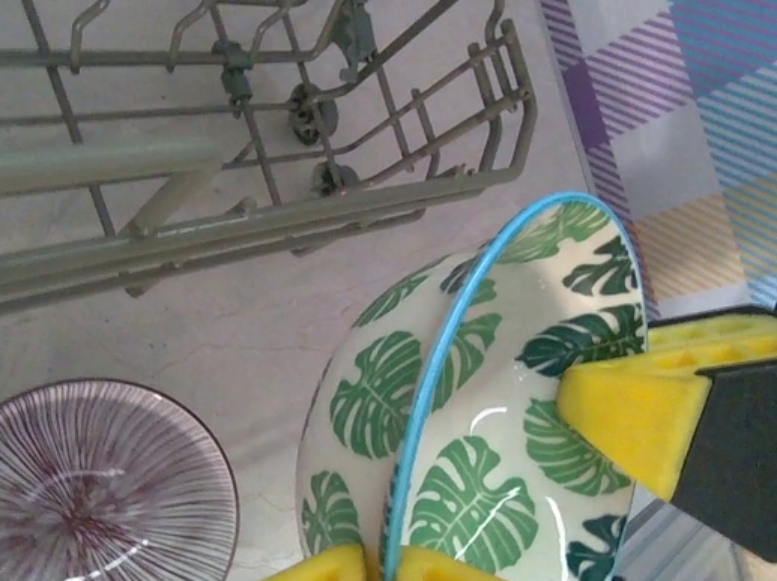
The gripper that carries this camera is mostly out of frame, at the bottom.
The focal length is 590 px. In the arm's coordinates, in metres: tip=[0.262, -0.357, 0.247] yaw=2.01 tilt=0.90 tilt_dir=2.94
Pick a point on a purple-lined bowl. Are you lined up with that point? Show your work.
Purple-lined bowl: at (69, 526)
Spot straight below the gripper: (84, 523)
Gap right in the image ≈ -0.006 m
Gap up in the image ≈ -0.001 m
Image right, in the arm's axes = (cos(yaw), sin(yaw)) = (cos(2.01), sin(2.01)) = (-0.425, 0.905)
Image up, in the arm's axes = (-sin(yaw), cos(yaw)) = (-0.905, -0.425)
Move = gap right × image right + gap up × image up = -0.006 × (-0.425, 0.905) + (-0.001) × (-0.905, -0.425) = (0.003, -0.005) m
Goal = tip + move = (0.262, -0.357) + (0.003, -0.005) = (0.265, -0.362) m
Length of the move = √(0.003² + (-0.005)²) = 0.006 m
Lined up (within 0.02 m)? 0.006 < 0.02, so yes
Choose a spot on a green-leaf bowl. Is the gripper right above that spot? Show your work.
Green-leaf bowl: at (504, 491)
Spot straight below the gripper: (84, 523)
Gap right in the image ≈ 0.078 m
Gap up in the image ≈ 0.013 m
Image right, in the arm's axes = (cos(yaw), sin(yaw)) = (cos(2.01), sin(2.01)) = (-0.425, 0.905)
Image up, in the arm's axes = (-sin(yaw), cos(yaw)) = (-0.905, -0.425)
Move = gap right × image right + gap up × image up = 0.078 × (-0.425, 0.905) + 0.013 × (-0.905, -0.425) = (-0.045, 0.065) m
Goal = tip + move = (0.262, -0.357) + (-0.045, 0.065) = (0.217, -0.292) m
Length of the move = √((-0.045)² + 0.065²) = 0.079 m
Lined up (within 0.02 m)? 0.079 ≥ 0.02, so no
